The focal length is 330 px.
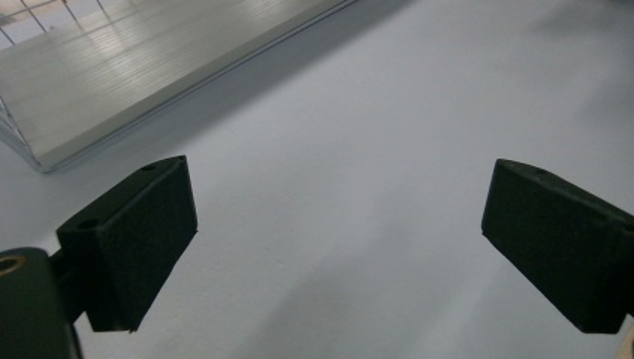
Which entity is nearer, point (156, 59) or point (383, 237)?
point (383, 237)

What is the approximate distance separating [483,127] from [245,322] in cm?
17.5

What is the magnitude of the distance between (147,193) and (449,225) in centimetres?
14.0

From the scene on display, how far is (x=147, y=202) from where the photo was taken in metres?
0.074

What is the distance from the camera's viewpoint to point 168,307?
14.7 cm

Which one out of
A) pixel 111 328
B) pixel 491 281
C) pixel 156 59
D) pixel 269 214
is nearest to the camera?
pixel 111 328

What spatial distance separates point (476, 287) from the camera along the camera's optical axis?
14.5cm

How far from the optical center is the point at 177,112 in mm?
225

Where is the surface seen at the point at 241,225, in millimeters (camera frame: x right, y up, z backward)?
(-40, -24, -170)

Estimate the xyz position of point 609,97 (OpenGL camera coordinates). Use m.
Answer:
(0.191, 0.054, -0.211)

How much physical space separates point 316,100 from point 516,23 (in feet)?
0.616

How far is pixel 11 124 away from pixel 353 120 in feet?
0.731

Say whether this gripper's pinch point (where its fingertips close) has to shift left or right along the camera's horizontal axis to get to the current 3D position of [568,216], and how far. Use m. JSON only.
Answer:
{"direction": "right", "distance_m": 0.045}

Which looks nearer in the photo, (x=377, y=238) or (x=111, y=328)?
(x=111, y=328)

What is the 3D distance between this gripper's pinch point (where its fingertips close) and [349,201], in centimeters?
6.5

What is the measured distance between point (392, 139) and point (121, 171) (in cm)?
16.7

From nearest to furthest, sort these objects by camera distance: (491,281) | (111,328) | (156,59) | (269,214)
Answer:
1. (111,328)
2. (491,281)
3. (269,214)
4. (156,59)

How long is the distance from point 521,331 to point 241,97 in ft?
0.682

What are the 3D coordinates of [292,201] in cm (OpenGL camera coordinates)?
(-1.4, -1.2, -17.8)

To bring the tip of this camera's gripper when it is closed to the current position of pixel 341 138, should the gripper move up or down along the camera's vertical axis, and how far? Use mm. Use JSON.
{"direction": "up", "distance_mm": 28}

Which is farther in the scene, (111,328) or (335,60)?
(335,60)

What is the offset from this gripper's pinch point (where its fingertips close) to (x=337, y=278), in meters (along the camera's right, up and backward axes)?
(-0.001, -0.044, -0.039)

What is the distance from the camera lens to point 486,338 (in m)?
0.132

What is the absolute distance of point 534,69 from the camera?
0.761 ft

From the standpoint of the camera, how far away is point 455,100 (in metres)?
0.217

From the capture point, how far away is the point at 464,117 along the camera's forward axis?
0.683ft

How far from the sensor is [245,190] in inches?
7.21
